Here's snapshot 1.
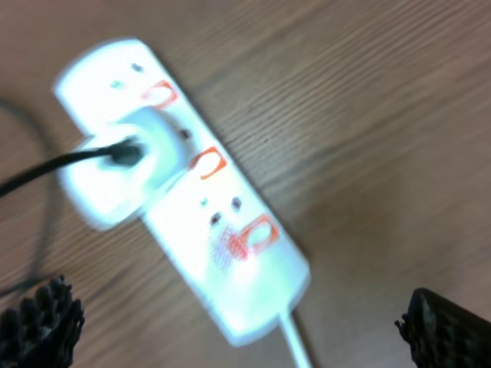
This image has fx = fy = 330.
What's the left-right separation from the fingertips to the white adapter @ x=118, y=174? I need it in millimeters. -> Close to 71 mm to the left.
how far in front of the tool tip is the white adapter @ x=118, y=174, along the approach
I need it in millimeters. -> Still 96 mm.
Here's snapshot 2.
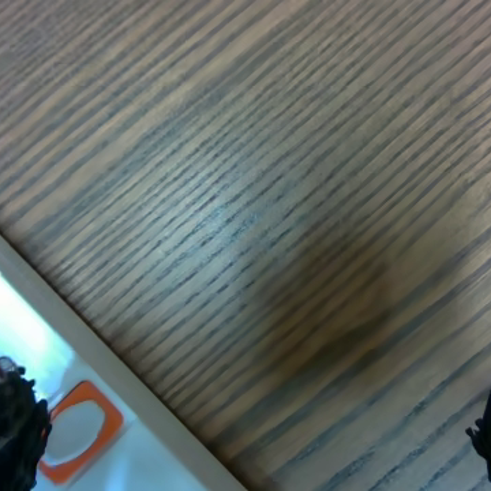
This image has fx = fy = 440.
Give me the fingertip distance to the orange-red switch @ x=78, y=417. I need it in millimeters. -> About 53 mm from the orange-red switch @ x=78, y=417.
